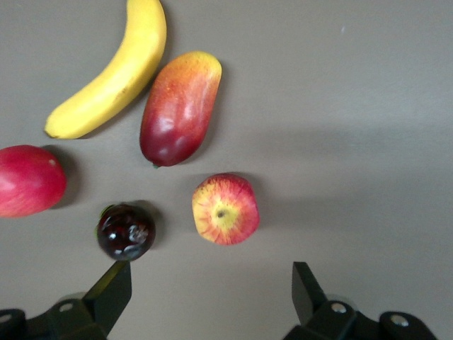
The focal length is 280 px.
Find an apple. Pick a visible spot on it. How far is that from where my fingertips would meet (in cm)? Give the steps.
Where the fingertips would meet: pixel (211, 276), depth: about 16.4 cm
Apple: pixel (224, 201), depth: about 25.8 cm
Forward = object depth - fingertip depth = 25.8 - 16.4 = 9.4 cm
Right of the fingertips: about 0.6 cm
Down from the fingertips: about -3.6 cm
Straight-line distance = sqrt(forward^2 + right^2 + down^2) = sqrt(9.4^2 + 0.6^2 + (-3.6)^2) = 10.1 cm
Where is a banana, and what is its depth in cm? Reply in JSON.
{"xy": [132, 66], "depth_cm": 26.8}
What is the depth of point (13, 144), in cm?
31.9
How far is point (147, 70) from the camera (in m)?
0.276
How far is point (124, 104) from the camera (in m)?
0.290
